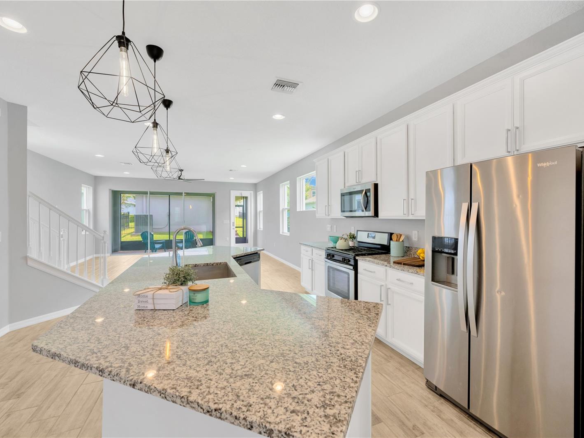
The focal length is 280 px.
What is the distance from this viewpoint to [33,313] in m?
3.58

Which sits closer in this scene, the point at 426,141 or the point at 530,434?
the point at 530,434

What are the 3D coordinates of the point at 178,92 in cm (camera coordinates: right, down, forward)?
(-118, -132, 298)

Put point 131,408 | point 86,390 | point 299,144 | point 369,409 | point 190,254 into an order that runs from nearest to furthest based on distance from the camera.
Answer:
point 131,408, point 369,409, point 86,390, point 190,254, point 299,144

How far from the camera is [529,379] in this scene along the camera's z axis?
1.48 metres

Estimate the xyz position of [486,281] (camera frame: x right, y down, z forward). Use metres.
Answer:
(1.19, 0.38, 1.67)

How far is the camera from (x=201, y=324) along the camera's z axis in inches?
45.6

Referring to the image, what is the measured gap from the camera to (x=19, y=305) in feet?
11.3

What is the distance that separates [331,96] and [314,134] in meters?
1.39

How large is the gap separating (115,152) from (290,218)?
3973 mm

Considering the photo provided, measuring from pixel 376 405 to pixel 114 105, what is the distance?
2.39 m

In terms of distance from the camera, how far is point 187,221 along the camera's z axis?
396 inches

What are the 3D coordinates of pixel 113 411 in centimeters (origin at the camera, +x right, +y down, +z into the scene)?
(-66, 71, 107)

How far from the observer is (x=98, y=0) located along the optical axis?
67.2 inches

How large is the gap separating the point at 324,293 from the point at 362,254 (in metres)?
1.01

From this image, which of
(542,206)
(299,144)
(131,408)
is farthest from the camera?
(299,144)

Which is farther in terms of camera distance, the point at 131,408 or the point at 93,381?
the point at 93,381

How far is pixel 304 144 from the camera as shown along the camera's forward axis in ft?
16.6

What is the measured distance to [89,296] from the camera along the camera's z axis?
4242 mm

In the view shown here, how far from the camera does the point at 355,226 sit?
430cm

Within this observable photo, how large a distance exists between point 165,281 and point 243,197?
9247 mm

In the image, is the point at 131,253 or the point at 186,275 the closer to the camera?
the point at 186,275

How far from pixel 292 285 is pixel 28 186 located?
5.49 metres
